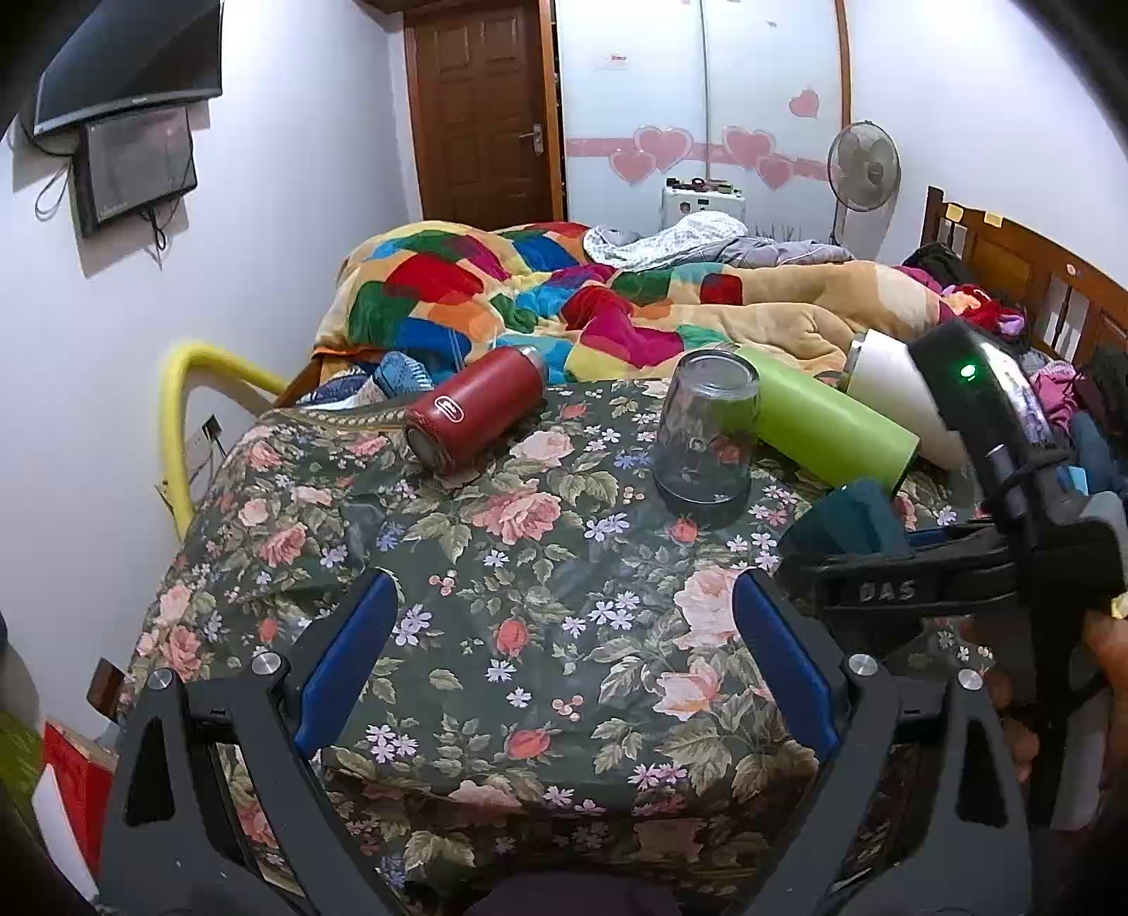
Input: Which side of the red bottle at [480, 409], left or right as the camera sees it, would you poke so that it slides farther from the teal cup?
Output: Right.
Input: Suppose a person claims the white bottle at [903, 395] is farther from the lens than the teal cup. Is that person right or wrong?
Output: Right.
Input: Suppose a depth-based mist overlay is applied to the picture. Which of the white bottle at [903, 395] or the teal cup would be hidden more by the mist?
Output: The white bottle.
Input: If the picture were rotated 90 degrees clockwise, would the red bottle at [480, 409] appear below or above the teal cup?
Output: Above.
